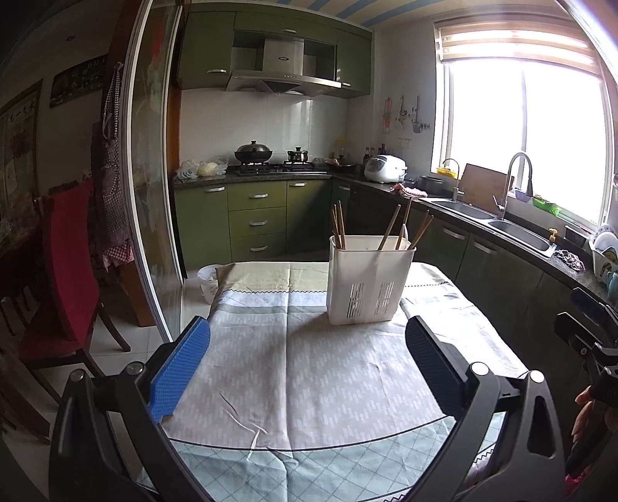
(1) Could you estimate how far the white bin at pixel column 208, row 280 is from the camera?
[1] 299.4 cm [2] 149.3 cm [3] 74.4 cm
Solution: 2
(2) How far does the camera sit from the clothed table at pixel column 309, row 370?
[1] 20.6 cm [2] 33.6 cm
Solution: 2
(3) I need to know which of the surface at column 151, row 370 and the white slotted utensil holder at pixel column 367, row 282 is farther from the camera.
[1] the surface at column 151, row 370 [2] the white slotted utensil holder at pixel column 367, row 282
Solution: 2
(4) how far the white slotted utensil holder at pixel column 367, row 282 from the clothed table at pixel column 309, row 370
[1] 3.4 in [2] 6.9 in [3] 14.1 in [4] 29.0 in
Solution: 2
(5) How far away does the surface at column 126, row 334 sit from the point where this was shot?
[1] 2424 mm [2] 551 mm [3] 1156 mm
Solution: 3
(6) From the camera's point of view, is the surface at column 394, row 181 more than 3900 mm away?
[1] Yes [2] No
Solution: 2
